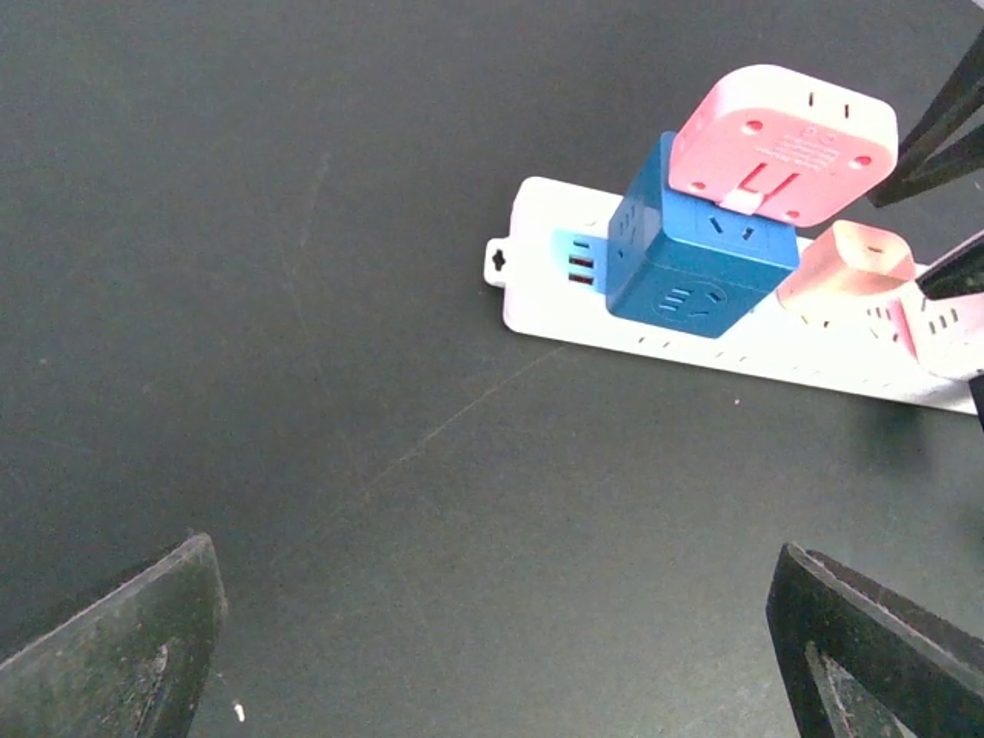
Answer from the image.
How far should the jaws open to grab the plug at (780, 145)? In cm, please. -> 6.8cm
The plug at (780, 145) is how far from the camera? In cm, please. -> 20.0cm
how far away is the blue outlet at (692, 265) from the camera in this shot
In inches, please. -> 9.4in
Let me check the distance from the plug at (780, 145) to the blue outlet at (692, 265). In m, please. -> 0.054m
